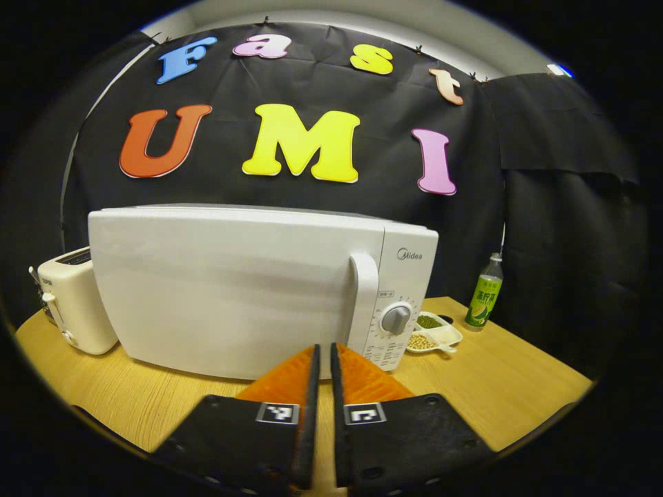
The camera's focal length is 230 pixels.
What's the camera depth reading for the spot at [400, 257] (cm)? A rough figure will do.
22cm
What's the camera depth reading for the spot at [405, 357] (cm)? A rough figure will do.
34cm
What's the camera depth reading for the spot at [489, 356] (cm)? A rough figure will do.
31cm
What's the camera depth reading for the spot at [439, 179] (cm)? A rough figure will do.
74cm
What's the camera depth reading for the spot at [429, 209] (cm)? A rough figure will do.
75cm
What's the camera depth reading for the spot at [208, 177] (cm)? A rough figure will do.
54cm
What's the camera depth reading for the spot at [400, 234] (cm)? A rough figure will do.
22cm
